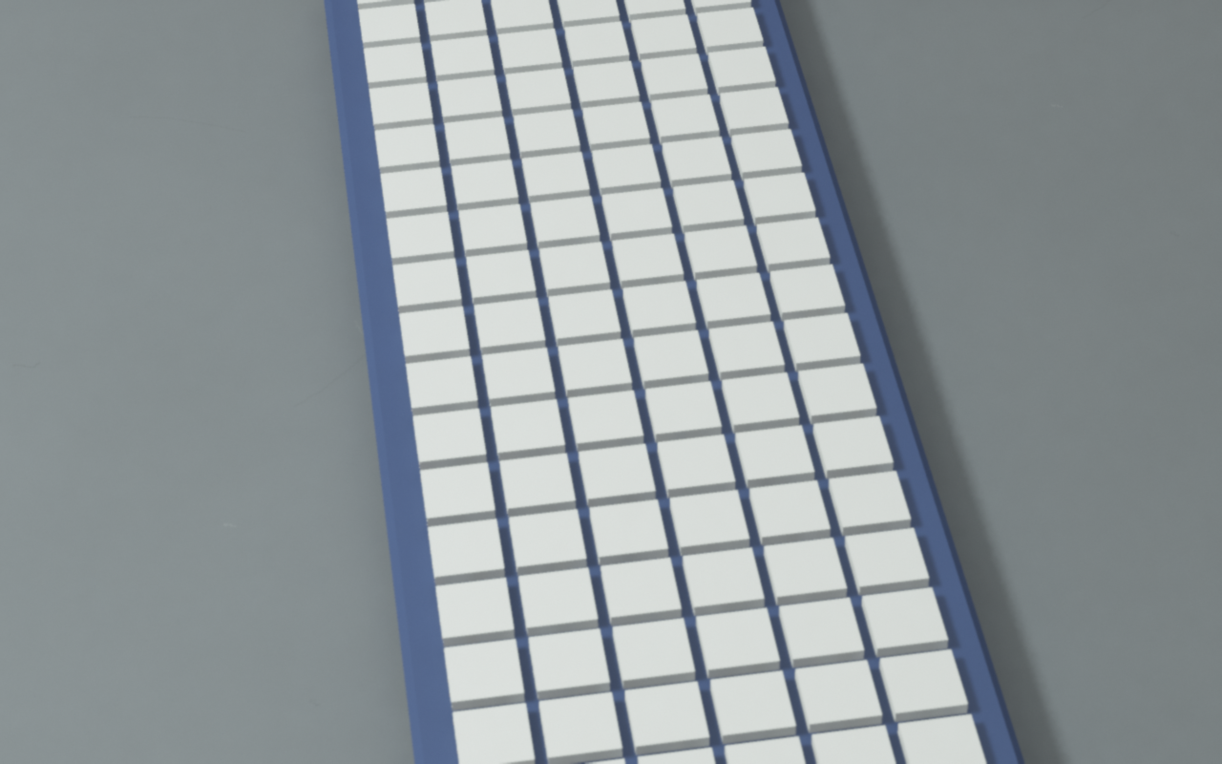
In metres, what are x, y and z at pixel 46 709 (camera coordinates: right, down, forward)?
(-0.128, 0.074, 0.649)

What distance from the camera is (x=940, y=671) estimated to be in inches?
24.71

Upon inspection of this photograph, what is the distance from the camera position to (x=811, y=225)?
2.430 feet

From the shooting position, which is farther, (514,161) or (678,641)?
(514,161)

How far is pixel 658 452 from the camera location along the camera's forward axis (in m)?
0.684

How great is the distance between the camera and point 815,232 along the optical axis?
0.739 m

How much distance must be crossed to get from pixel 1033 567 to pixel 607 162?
0.554 ft

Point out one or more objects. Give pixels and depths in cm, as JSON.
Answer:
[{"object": "keyboard", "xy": [640, 400], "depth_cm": 69.8}]

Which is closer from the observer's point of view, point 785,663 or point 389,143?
point 785,663

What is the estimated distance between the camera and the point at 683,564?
25.88 inches

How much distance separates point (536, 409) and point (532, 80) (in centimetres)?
13.2

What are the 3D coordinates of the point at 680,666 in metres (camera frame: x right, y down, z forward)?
(0.015, 0.063, 0.631)

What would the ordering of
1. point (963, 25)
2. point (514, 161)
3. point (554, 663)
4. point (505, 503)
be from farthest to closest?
1. point (963, 25)
2. point (514, 161)
3. point (505, 503)
4. point (554, 663)

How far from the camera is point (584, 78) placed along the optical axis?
0.790 metres

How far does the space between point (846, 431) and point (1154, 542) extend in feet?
0.255

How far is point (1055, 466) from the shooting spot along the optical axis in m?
0.698

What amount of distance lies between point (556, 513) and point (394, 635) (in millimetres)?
47

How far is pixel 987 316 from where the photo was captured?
2.423 ft
